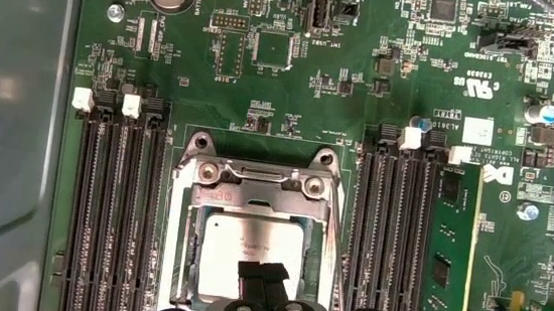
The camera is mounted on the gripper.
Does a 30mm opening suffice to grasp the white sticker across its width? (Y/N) Y.
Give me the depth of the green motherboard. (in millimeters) 179
